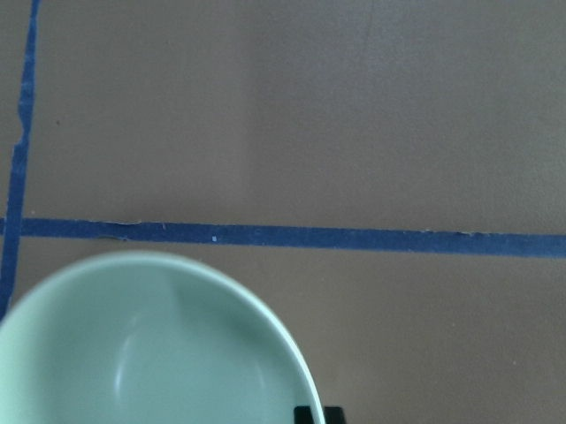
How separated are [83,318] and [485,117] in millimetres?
202

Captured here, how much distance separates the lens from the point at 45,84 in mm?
226

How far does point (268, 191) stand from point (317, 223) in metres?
0.029

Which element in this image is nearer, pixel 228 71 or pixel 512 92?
pixel 512 92

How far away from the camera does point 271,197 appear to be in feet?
0.658

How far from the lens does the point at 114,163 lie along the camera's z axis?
21.5 centimetres

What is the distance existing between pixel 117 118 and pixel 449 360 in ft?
0.664

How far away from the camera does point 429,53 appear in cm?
19.7

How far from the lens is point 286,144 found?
0.664ft

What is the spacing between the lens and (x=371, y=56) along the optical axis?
0.201 m

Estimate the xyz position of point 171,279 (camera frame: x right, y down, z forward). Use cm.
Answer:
(-5.0, 3.1, 18.2)

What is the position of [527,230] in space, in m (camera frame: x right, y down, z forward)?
(0.109, 0.009, 0.182)

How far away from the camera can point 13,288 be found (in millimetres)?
216

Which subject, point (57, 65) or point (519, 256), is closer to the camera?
point (519, 256)

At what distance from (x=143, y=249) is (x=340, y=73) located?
0.132 meters

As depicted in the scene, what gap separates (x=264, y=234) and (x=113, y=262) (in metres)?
0.069

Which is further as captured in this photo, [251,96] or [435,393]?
[251,96]

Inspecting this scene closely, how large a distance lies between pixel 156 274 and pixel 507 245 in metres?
0.157

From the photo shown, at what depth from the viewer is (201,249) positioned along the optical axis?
20.3 centimetres

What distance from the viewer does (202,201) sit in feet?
0.674

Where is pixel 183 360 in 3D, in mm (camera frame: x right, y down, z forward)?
(-45, 68, 185)
